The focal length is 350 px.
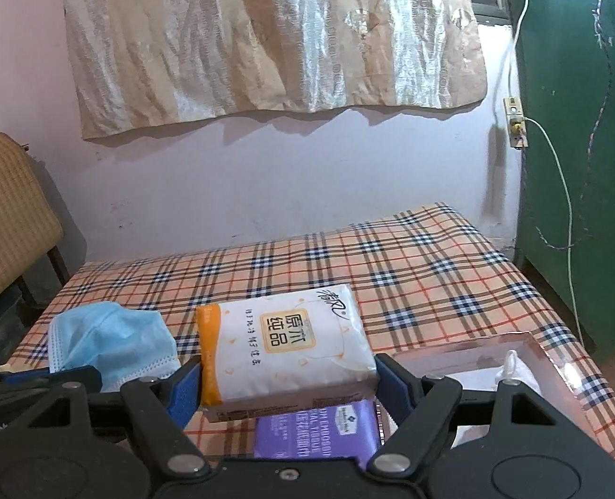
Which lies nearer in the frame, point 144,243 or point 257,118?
point 257,118

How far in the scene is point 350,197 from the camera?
110.2 cm

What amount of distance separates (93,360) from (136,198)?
105.5cm

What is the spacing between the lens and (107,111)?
87.7cm

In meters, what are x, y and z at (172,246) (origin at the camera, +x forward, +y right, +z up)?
(1.164, -0.466, 0.014)

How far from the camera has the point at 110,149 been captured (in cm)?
99.9

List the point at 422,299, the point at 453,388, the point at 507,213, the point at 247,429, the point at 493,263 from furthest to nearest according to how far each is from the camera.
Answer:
the point at 507,213
the point at 493,263
the point at 422,299
the point at 247,429
the point at 453,388

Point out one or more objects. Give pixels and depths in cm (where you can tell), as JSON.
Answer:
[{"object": "clear tray", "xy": [523, 357]}, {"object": "mask", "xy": [111, 348], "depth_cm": 17.0}, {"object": "purple tissue pack", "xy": [315, 433], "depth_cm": 23.2}]

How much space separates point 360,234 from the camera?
66.1cm

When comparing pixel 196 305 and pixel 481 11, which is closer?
pixel 196 305

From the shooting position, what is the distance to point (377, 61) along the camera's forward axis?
903 mm

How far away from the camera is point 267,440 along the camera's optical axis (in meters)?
0.235

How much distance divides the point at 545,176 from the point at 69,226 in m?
1.633

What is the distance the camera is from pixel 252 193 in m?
1.090

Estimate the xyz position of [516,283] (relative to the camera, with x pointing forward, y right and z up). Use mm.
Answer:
(453, 308, -44)

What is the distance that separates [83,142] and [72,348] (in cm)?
111.1

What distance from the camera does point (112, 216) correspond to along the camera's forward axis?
1.106 metres

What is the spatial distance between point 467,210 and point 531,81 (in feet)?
1.661
